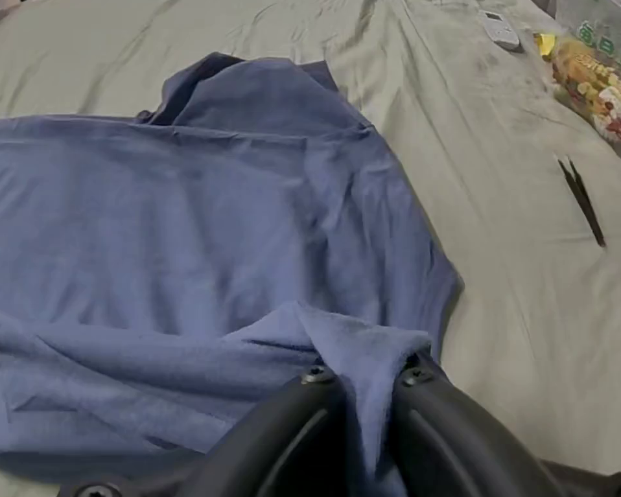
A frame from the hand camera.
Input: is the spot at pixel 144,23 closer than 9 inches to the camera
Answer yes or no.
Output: No
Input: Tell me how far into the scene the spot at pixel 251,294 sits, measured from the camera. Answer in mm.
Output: Estimated at 247 millimetres.
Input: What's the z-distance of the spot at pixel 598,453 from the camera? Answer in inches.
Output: Somewhere near 6.8 inches.
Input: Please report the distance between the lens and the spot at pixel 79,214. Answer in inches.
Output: The spot at pixel 79,214 sits about 11.1 inches away.
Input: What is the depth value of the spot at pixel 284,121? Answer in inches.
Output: I'd estimate 12.9 inches.
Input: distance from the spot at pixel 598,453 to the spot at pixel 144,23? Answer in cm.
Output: 75.7 centimetres or so.
